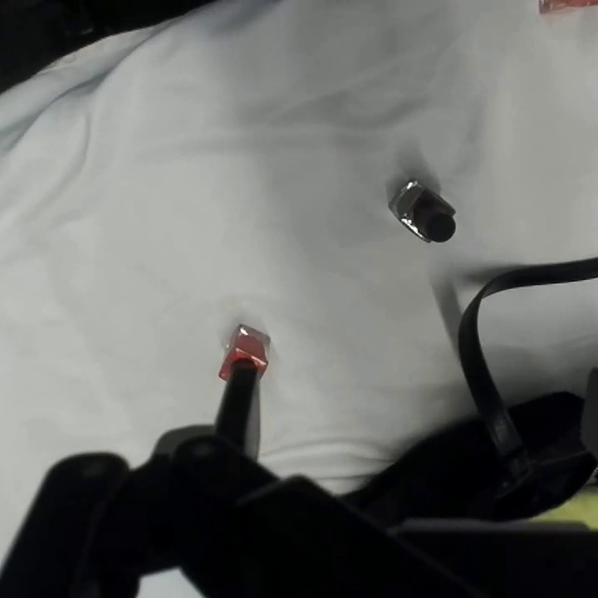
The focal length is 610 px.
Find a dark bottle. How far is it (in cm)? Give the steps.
Position in the image: (418, 207)
Edge pixels: (409, 231), (439, 197)
Size in pixels = sqrt((439 - 409)^2 + (231 - 197)^2) = 45 px
Physical size: about 2.9 cm
Depth = focal length * physical size / size in pixels = 610 * 2.9 / 45 = 39.3 cm
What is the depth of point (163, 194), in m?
0.416
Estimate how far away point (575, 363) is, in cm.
46.5
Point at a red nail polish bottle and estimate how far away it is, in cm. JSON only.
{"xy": [247, 350], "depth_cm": 44.5}
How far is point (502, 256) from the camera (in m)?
0.437
